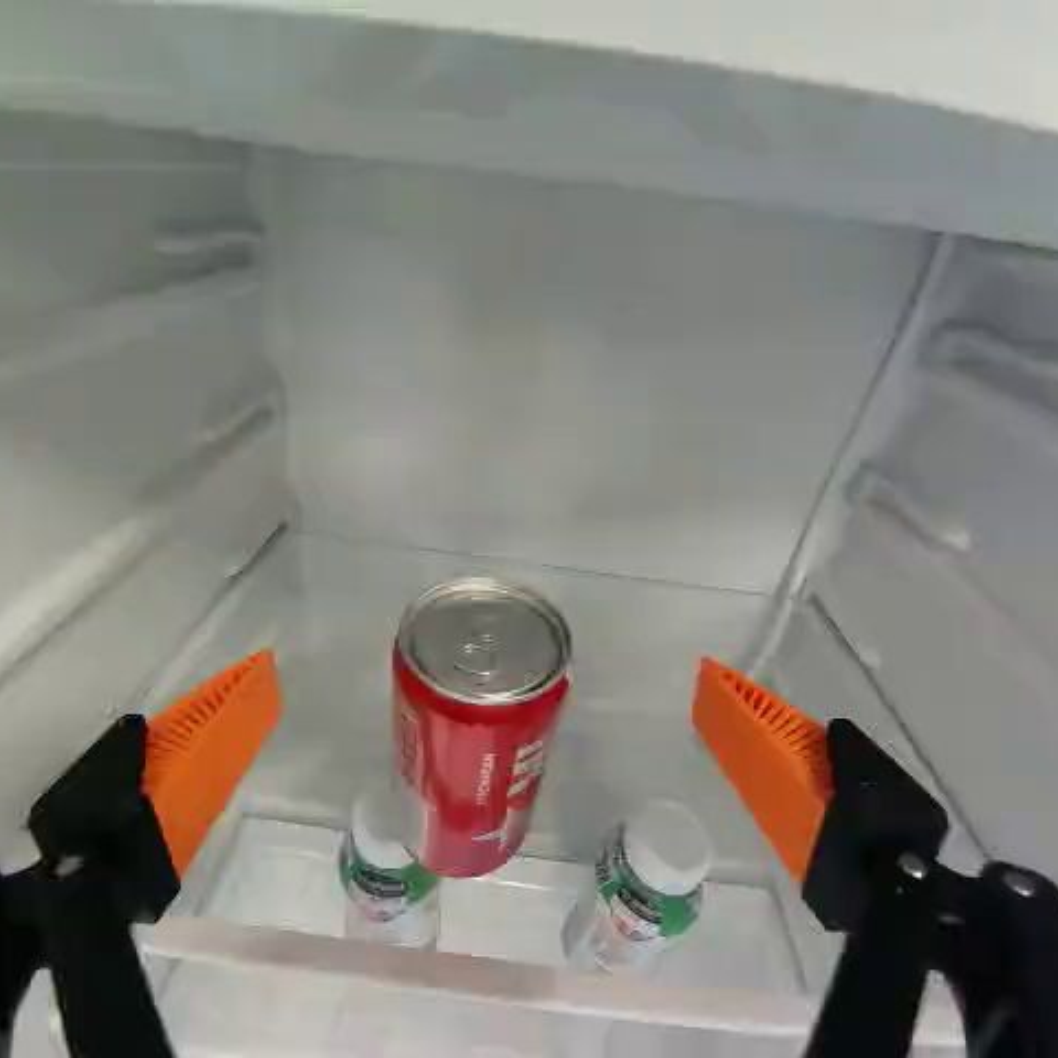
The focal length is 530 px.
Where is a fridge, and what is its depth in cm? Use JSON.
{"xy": [203, 329], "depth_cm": 25.1}
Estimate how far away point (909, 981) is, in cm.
8.3
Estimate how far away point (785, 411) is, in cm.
31.9
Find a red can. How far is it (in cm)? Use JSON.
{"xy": [483, 644], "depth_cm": 16.5}
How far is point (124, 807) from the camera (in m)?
0.11
